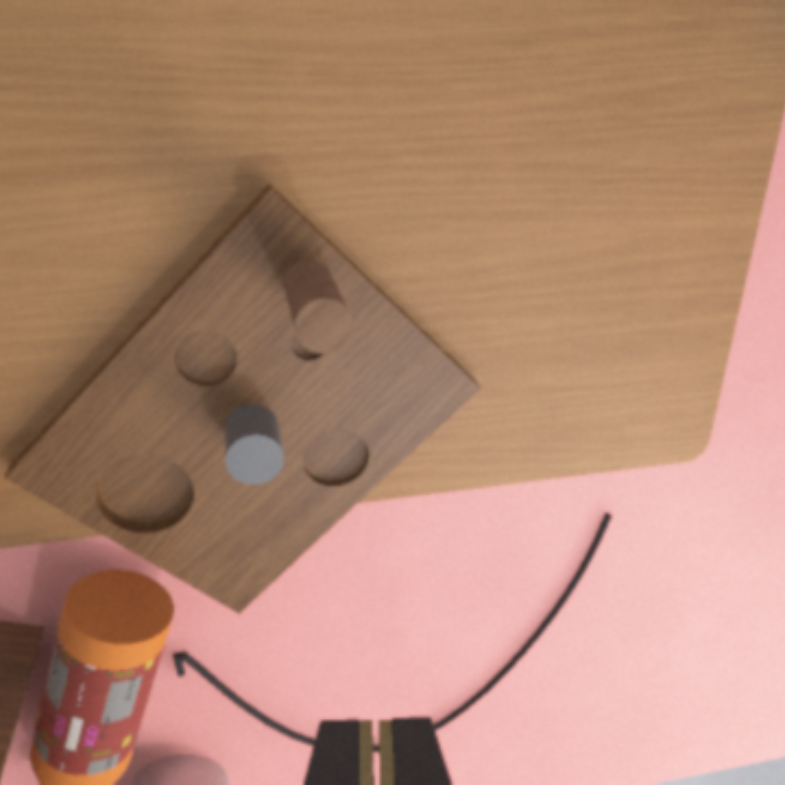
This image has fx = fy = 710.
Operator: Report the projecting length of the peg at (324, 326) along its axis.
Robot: 4.8 centimetres.
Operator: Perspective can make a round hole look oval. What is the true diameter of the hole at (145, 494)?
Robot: 4.2 centimetres.
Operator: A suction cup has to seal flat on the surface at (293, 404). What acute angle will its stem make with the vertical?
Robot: 0°.
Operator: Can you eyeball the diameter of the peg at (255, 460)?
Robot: 2.3 centimetres.
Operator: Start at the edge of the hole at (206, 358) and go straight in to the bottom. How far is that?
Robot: 0.4 centimetres.
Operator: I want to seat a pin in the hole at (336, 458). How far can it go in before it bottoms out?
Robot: 0.5 centimetres.
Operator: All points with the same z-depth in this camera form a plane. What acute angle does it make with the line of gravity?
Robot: 61°.
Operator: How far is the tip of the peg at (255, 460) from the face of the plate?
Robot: 2.8 centimetres.
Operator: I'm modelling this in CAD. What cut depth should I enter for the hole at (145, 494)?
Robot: 0.8 centimetres.
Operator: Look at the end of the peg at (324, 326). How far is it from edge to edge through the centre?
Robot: 2.0 centimetres.
